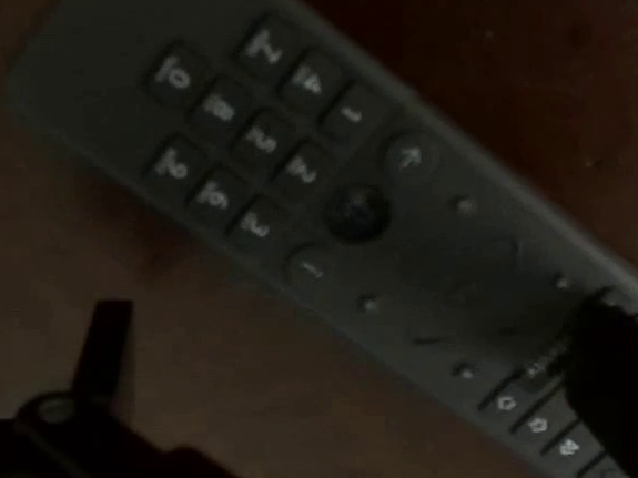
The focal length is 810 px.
depth reading for the spot at pixel (529,7) (centimetres):
16.3
nearer the camera, the spot at pixel (495,91) or the spot at pixel (198,156):
spot at pixel (198,156)
the spot at pixel (137,306) or the spot at pixel (160,49) in front:
spot at pixel (160,49)
